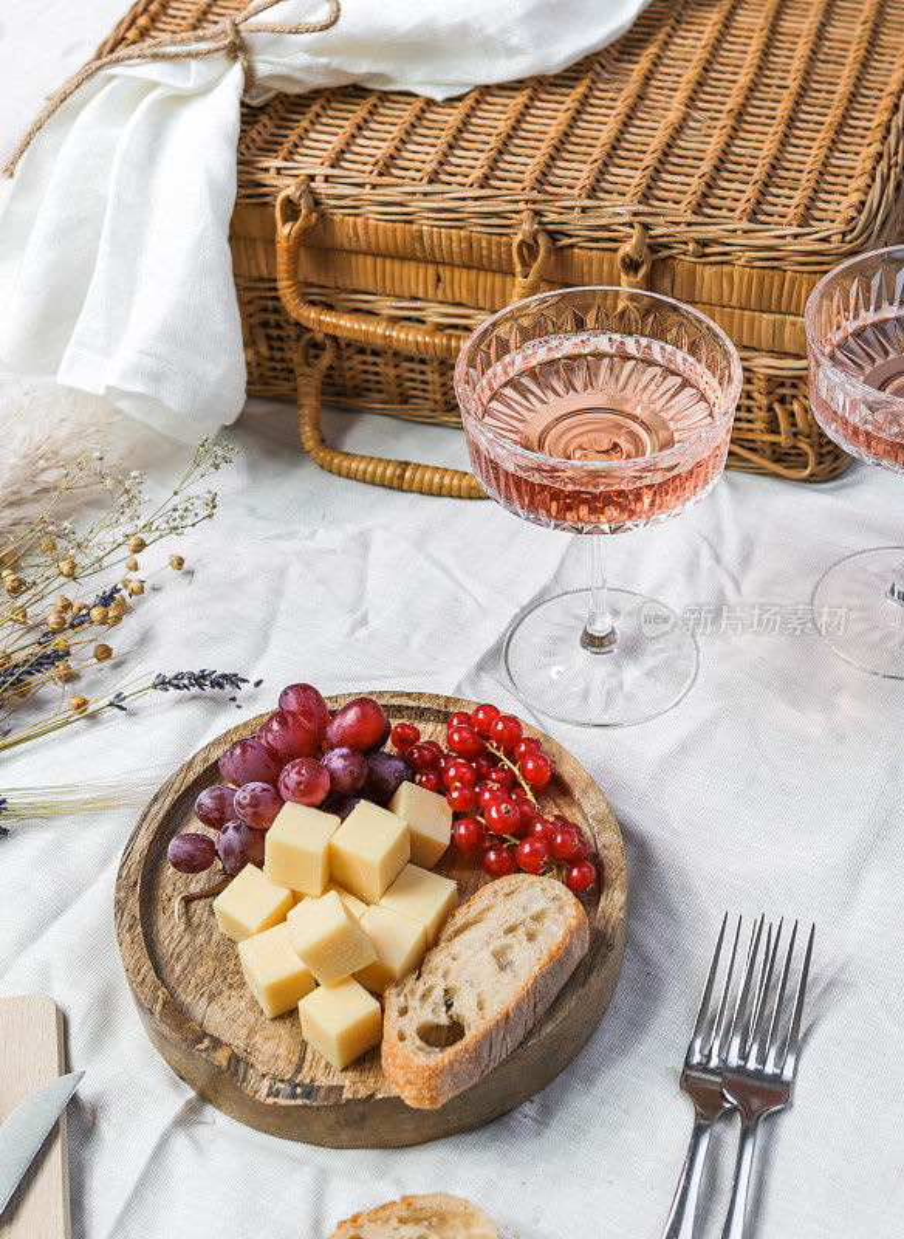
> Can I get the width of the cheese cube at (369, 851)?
2.6 cm or so.
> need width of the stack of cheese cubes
Roughly 9.0 cm.
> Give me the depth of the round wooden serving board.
It's about 64.3 cm away.
